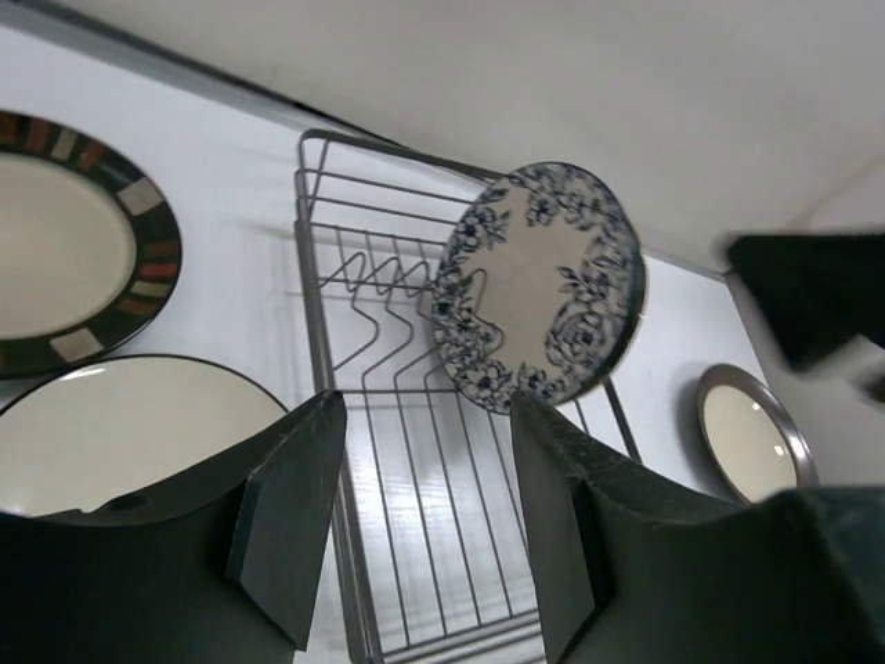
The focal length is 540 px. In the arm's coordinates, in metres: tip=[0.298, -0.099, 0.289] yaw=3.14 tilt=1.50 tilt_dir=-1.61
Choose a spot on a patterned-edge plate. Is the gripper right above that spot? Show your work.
Patterned-edge plate: pixel (68, 249)
Spot straight below the gripper: (239, 578)
Offset right in the image ≈ -0.167 m
Offset up in the image ≈ 0.209 m
Image right, in the arm's axes = (cos(yaw), sin(yaw)) = (cos(3.14), sin(3.14)) = (-1.000, 0.002)
Image up, in the arm's axes = (-sin(yaw), cos(yaw)) = (-0.002, -1.000)
Move = offset right × image right + offset up × image up = -0.167 × (-1.000, 0.002) + 0.209 × (-0.002, -1.000) = (0.167, -0.209) m
Target = tip + move = (0.298, -0.099) + (0.167, -0.209) = (0.465, -0.308) m
Length of the move = √(0.167² + (-0.209)²) = 0.268 m
Lined up (within 0.02 m)? 0.268 ≥ 0.02, so no
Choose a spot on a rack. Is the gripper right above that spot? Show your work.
Rack: pixel (416, 554)
Spot straight below the gripper: (239, 578)
Offset right in the image ≈ 0.128 m
Offset up in the image ≈ 0.029 m
Image right, in the arm's axes = (cos(yaw), sin(yaw)) = (cos(3.14), sin(3.14)) = (-1.000, 0.002)
Image up, in the arm's axes = (-sin(yaw), cos(yaw)) = (-0.002, -1.000)
Move = offset right × image right + offset up × image up = 0.128 × (-1.000, 0.002) + 0.029 × (-0.002, -1.000) = (-0.128, -0.029) m
Target = tip + move = (0.298, -0.099) + (-0.128, -0.029) = (0.170, -0.128) m
Length of the move = √((-0.128)² + (-0.029)²) = 0.131 m
Lined up (within 0.02 m)? 0.131 ≥ 0.02, so no
